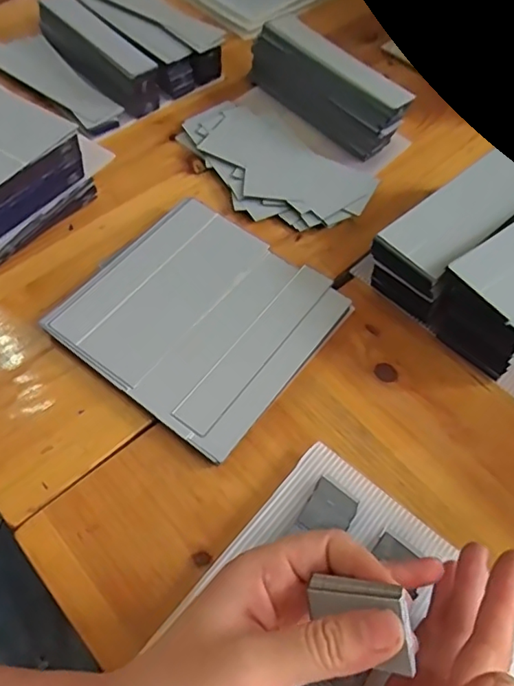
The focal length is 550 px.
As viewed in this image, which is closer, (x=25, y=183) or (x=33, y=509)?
(x=33, y=509)

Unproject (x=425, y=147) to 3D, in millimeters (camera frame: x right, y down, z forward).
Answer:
(159, -184, 514)

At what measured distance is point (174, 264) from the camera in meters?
0.405

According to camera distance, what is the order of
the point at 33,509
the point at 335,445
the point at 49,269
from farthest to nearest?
the point at 49,269, the point at 335,445, the point at 33,509

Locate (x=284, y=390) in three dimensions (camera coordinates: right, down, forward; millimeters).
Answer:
(19, 32, 375)

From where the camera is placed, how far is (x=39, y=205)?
1.325 ft

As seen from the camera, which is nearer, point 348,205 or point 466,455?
point 466,455

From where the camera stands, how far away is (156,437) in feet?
1.160

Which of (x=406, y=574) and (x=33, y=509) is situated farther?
(x=33, y=509)

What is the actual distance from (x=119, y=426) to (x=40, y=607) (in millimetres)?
256

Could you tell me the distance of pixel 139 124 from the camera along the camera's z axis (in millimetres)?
501

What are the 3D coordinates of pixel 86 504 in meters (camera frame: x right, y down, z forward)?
(-0.102, 0.097, 0.327)

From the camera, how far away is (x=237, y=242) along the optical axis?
423 mm

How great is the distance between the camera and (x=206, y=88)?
530 millimetres

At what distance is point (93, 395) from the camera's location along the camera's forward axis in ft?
1.186

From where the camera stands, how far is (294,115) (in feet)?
1.698

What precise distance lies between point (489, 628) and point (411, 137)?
428 millimetres

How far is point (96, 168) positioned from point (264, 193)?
0.445 feet

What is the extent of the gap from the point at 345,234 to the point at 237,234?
0.089m

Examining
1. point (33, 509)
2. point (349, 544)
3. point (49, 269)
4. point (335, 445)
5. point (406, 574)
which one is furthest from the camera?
point (49, 269)

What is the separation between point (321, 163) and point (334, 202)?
54mm

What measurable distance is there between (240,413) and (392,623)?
0.573 feet

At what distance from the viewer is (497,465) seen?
1.177ft
